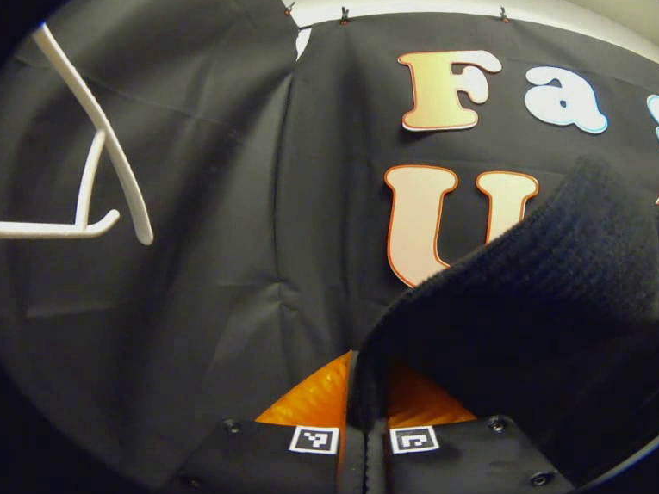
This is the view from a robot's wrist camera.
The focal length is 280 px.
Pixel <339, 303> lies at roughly 69.9 centimeters from the camera.
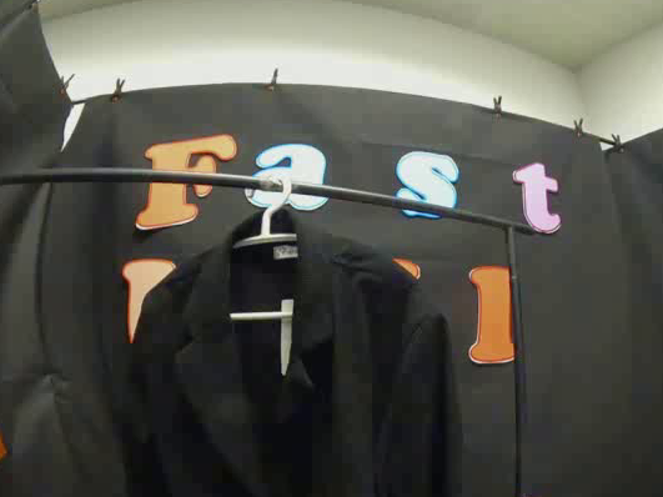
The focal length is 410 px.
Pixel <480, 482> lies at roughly 90.9 centimeters from the camera.
